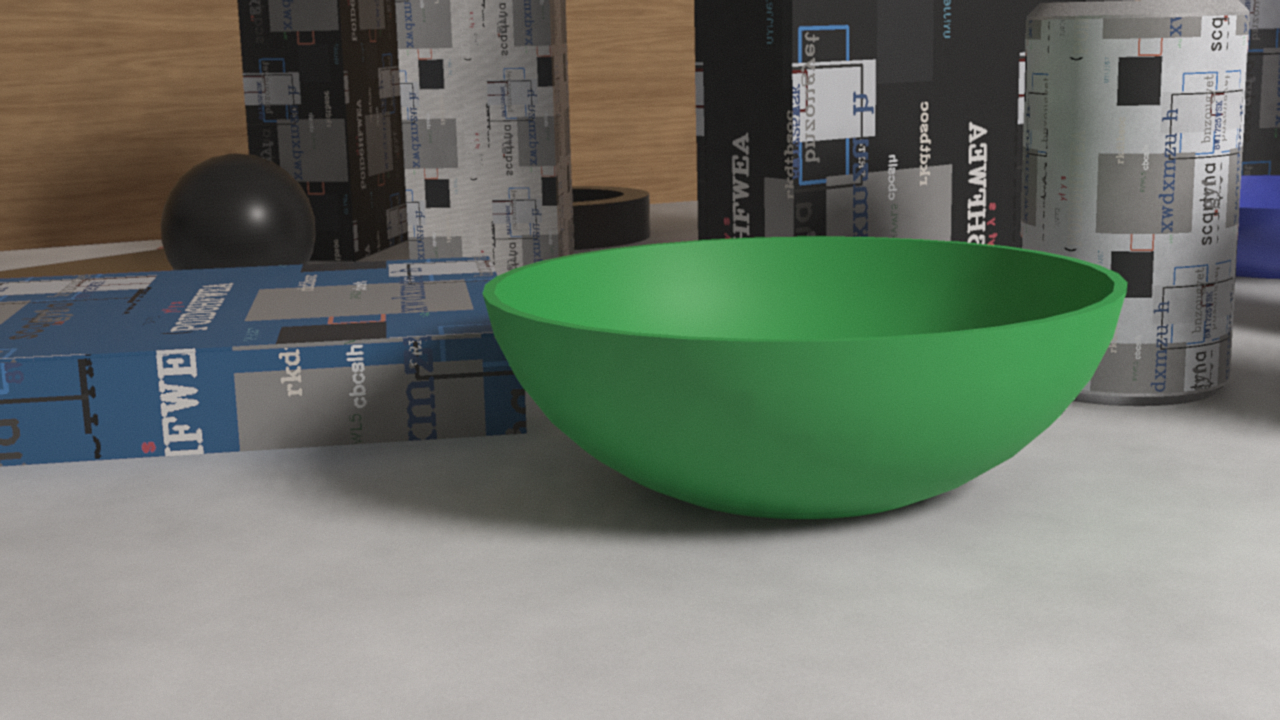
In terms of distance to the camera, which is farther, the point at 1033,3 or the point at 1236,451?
the point at 1033,3

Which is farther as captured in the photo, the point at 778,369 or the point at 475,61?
the point at 475,61

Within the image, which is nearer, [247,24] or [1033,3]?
[1033,3]

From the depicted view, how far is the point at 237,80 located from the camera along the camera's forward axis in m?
1.147

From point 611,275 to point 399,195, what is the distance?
0.447 meters

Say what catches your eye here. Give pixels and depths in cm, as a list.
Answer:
- ball (237, 216): 67.7 cm

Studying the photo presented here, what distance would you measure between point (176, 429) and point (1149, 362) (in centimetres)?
29.0

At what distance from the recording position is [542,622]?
1.073 ft

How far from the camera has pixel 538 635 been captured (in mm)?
320

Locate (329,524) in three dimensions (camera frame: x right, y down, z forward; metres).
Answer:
(-0.077, 0.041, 0.395)

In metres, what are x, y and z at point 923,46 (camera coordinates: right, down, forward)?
(0.109, -0.120, 0.614)

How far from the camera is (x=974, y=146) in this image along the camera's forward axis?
25.13 inches

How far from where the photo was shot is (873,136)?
1.990 feet

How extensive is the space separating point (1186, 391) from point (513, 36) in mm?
349

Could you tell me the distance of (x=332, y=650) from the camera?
1.034 ft

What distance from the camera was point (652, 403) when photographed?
352 millimetres

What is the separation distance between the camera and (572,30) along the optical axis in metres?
1.239

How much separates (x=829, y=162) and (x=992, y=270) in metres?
0.147
